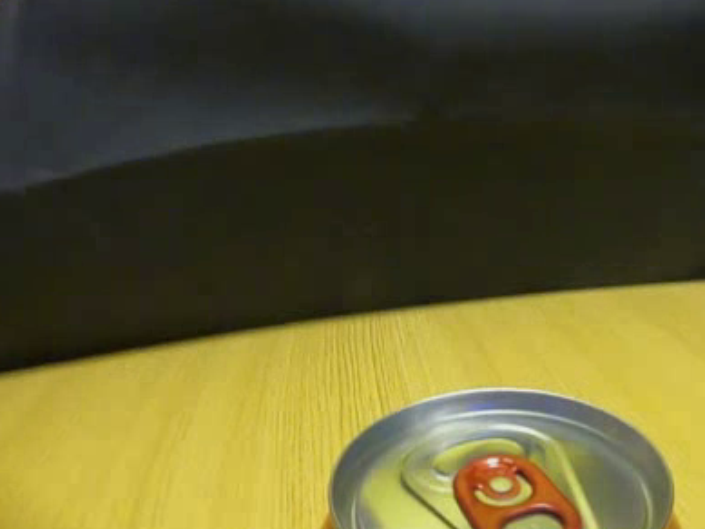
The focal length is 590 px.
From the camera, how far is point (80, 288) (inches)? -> 17.2 inches
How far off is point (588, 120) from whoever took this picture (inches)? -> 17.2 inches
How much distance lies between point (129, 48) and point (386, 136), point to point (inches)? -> 8.6 inches
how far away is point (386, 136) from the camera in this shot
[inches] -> 16.9 inches
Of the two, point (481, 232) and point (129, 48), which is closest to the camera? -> point (129, 48)
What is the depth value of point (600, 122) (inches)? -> 17.2 inches
